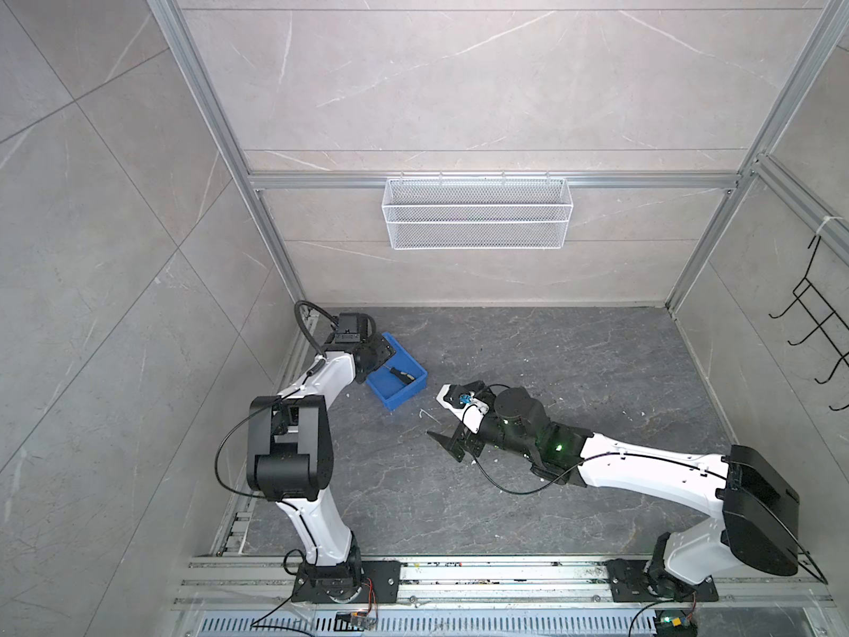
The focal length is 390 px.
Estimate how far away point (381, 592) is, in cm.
73.6
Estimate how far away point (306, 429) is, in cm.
50.3
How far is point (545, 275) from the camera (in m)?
1.187
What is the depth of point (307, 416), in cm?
50.5
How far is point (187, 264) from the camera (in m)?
0.766
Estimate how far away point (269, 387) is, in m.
1.091
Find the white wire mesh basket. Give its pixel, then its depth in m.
(412, 220), 1.026 m
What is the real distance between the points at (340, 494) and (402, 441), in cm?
17.7
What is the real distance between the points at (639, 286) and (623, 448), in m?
0.826
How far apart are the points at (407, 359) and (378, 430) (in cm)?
19.6
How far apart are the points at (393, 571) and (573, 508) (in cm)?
39.5
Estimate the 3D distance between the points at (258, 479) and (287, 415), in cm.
8.6
